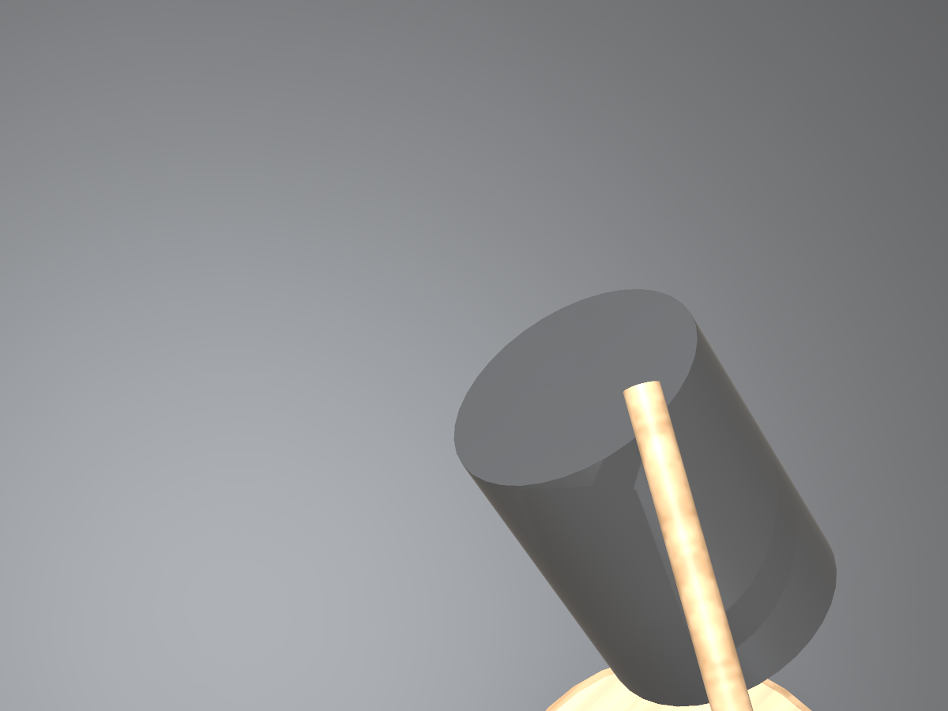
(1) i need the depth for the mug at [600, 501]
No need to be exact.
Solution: Approx. 51 cm
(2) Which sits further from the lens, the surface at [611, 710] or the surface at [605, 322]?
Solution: The surface at [611, 710]
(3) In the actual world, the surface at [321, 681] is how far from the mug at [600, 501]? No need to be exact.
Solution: Approx. 24 cm
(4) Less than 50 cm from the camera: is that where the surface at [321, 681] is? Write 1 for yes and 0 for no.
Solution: 0
